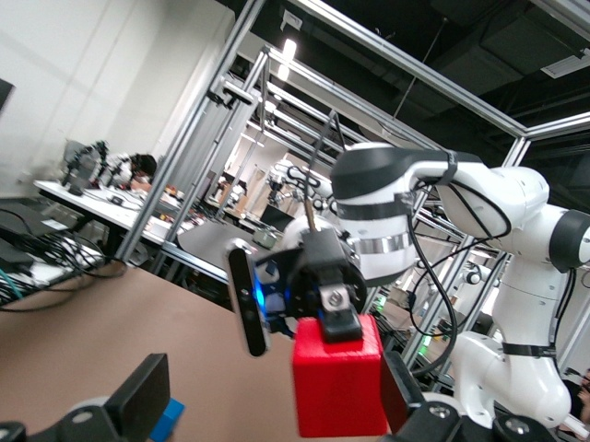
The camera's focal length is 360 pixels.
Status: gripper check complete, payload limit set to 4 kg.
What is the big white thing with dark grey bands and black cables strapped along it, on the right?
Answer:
It is a robot arm.
What depth would a depth sensor at the camera report for pixel [561, 297]?
Answer:
0.641m
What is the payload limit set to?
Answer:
4 kg
From where this photo was taken, how far away is pixel [64, 275]?
Answer:
1.005m
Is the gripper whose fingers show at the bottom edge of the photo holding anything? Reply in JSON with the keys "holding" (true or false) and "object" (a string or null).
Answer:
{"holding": false, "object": null}
Quick check: how far is pixel [408, 63] from the red block at [339, 378]?
Answer:
1.381m
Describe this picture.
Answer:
A wrist camera view in a robotics lab shows a white robot arm over a brown table with a red block at its gripper, surrounded by metal framing, with cluttered desks and more robot arms behind.
